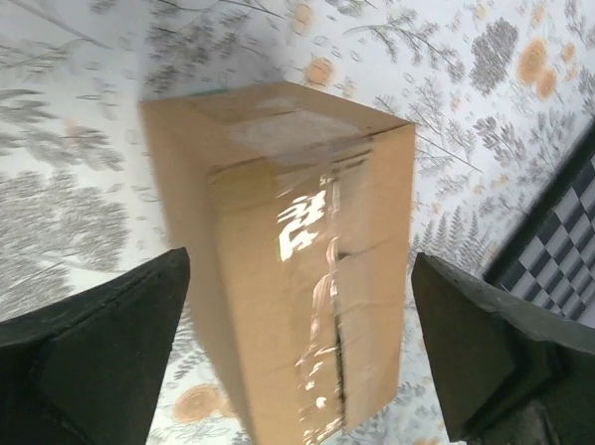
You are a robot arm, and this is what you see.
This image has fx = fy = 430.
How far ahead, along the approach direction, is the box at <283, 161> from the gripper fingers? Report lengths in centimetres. 3.3 cm
